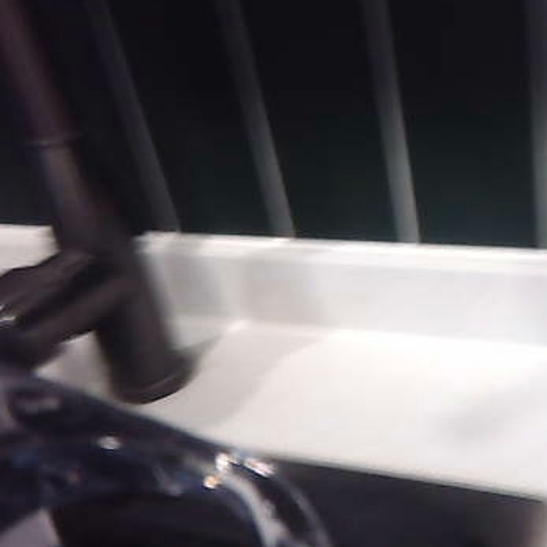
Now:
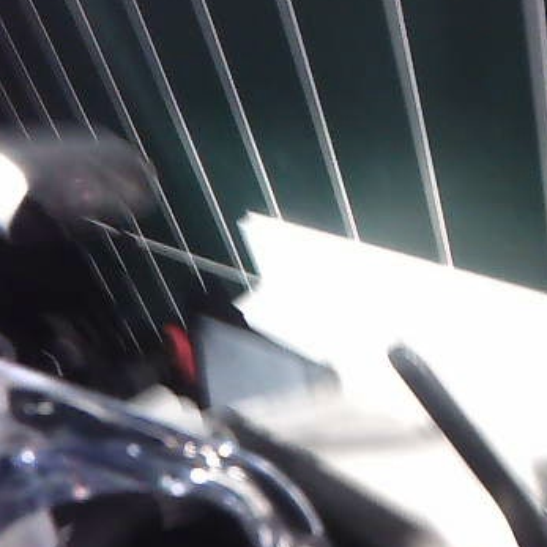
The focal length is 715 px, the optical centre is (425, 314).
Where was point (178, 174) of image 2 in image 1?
out of view
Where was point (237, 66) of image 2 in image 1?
out of view
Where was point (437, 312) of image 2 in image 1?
out of view
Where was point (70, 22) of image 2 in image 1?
out of view
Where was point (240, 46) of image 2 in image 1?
out of view
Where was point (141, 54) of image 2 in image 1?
out of view
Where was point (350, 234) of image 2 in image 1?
out of view
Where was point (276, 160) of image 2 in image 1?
out of view
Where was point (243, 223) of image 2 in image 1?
out of view
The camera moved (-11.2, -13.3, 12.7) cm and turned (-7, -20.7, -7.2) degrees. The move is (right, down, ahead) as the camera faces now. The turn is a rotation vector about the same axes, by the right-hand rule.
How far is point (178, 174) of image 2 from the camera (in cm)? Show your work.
In image 1: out of view, so can't triangulate
Estimated depth ≈ 55.4 cm
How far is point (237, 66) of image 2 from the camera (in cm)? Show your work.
In image 1: out of view, so can't triangulate
Estimated depth ≈ 44.0 cm
